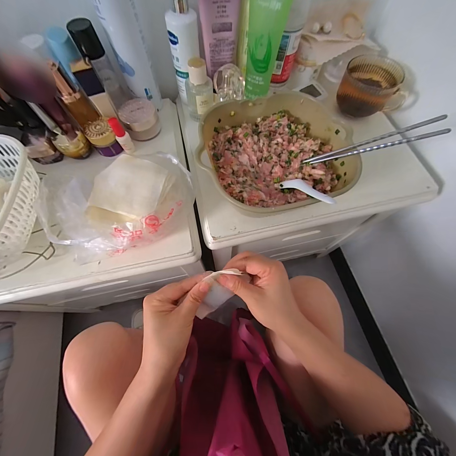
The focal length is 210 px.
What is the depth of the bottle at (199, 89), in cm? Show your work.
Endpoints: (191, 57), (198, 121)
Actual size: about 12.3 cm
Size in pixels = sqrt((198 - 191)^2 + (121 - 57)^2) = 64 px
Distance = focal length * actual size / size in pixels = 210 * 12.3 / 64 = 40.4 cm
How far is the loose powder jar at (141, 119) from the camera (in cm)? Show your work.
Endpoints: (128, 100), (152, 138)
Actual size: about 8.9 cm
Size in pixels = sqrt((152 - 128)^2 + (138 - 100)^2) = 45 px
Distance = focal length * actual size / size in pixels = 210 * 8.9 / 45 = 41.5 cm
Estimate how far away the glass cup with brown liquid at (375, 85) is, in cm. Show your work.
Endpoints: (339, 85), (401, 85)
Actual size: about 12.6 cm
Size in pixels = 401 - 339 = 62 px
Distance = focal length * actual size / size in pixels = 210 * 12.6 / 62 = 42.7 cm
